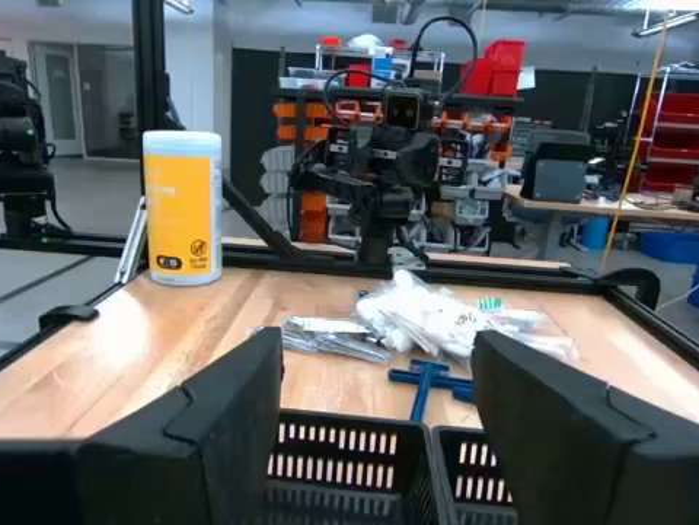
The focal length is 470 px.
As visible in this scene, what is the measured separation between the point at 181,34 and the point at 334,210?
3.642 meters

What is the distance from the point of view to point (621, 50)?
4.852m

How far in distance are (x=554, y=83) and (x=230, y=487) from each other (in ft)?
17.414

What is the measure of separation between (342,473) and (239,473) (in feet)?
0.909

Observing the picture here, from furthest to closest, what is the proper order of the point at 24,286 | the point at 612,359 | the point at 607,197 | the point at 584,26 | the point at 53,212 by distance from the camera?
the point at 584,26
the point at 24,286
the point at 607,197
the point at 53,212
the point at 612,359

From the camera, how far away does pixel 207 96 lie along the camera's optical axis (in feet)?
16.758

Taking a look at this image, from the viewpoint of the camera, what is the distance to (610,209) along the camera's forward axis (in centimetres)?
219.6

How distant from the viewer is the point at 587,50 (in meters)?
4.900

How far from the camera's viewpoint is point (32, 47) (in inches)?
193.63

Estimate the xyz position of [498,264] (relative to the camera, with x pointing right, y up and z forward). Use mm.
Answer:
(257, -4, 826)

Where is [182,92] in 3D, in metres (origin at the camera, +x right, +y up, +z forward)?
(-1.853, 1.878, 5.109)

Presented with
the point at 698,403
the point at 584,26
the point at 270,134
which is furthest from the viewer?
the point at 584,26

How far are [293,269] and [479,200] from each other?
1742 mm

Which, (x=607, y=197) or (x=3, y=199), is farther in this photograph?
(x=607, y=197)

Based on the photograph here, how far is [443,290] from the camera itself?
70.3cm

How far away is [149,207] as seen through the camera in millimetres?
647

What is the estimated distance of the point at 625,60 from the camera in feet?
15.947

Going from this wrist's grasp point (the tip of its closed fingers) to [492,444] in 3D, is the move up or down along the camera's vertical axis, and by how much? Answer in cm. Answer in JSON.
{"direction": "down", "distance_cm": 1.7}

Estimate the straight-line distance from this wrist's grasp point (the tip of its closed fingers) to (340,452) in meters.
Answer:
0.240

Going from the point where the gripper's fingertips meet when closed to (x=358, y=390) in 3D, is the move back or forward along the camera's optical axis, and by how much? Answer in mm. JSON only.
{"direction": "forward", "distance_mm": 338}

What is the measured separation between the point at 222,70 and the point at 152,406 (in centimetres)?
559.4

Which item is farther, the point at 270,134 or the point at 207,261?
the point at 270,134

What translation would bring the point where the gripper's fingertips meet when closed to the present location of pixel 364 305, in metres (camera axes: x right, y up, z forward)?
(0.012, -0.034, 0.466)

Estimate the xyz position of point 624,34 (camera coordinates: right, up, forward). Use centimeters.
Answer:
(275.8, 229.9, 483.0)

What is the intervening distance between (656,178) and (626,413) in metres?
4.181

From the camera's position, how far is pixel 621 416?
0.065m
